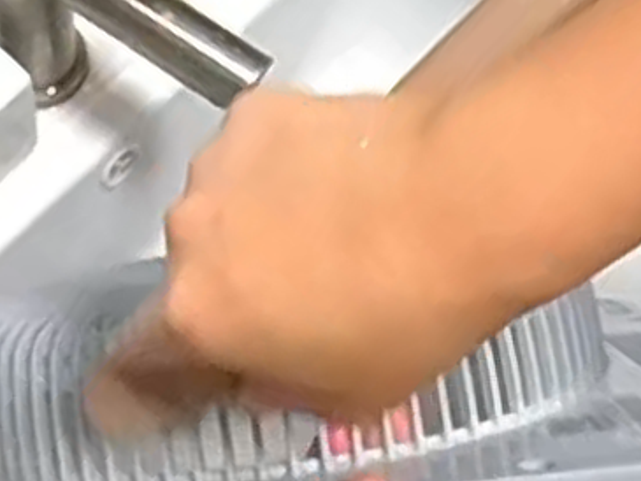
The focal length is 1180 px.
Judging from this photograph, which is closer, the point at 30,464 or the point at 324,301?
the point at 324,301

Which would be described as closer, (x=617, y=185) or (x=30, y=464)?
(x=617, y=185)

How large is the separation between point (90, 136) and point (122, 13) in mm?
117

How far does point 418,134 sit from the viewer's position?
274mm

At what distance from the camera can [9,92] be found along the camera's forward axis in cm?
52.4

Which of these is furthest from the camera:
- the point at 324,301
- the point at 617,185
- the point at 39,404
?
the point at 39,404

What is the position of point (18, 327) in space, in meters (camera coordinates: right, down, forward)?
(-0.111, 0.032, 0.428)

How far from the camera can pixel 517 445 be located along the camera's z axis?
419 mm

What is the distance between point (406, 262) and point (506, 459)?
0.170m

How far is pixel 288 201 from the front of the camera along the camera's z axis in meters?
0.283

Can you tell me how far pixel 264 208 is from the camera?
0.940ft

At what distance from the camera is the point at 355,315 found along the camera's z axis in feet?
0.908

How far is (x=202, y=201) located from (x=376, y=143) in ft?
0.158

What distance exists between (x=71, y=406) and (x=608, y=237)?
22.2 cm

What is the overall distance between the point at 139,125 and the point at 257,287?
1.160 feet

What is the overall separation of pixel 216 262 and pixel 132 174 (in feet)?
1.196

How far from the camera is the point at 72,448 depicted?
0.411 m

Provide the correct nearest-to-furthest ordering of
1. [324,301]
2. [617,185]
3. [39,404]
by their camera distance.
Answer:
[617,185], [324,301], [39,404]

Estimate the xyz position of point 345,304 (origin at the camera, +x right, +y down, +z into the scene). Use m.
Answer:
(0.005, 0.015, 0.277)

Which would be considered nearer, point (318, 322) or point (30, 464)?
point (318, 322)

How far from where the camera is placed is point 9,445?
434mm

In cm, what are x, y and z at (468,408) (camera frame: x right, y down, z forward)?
(4.9, 5.6, 41.3)

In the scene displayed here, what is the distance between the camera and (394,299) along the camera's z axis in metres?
0.272
